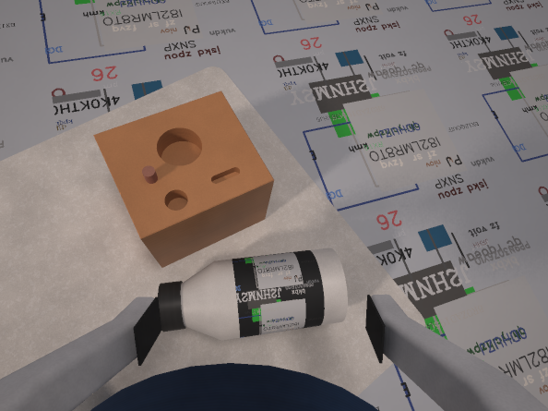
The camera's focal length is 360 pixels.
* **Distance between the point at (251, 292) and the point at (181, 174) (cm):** 8.2
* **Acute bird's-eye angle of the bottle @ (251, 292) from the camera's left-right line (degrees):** 8
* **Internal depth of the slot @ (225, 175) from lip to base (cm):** 0.6
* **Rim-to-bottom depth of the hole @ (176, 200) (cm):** 1.1
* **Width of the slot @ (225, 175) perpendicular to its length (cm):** 0.6
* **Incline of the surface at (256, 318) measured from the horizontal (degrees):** 42
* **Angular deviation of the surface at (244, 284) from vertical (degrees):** 83
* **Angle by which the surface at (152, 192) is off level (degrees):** 0
